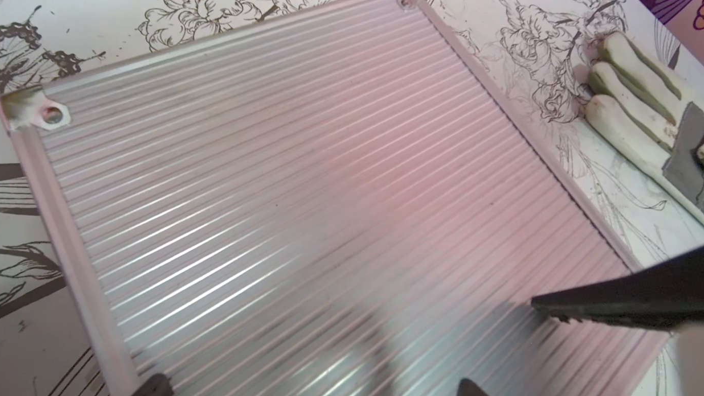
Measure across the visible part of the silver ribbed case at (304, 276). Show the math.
Physical size ≈ 20.5 cm
Edges: (97, 357), (566, 176)
Apparent size = √((566 - 97)² + (357 - 176)²) = 503 px
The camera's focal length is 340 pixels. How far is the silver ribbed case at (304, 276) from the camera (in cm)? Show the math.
Depth = focal length · physical size / apparent size = 340 · 20.5 / 503 = 13.9 cm
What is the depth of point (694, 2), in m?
0.407
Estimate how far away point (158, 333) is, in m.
0.103
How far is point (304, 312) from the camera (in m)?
0.115
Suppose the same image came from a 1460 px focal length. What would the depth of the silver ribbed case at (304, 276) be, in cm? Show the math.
Depth = focal length · physical size / apparent size = 1460 · 20.5 / 503 = 59.5 cm
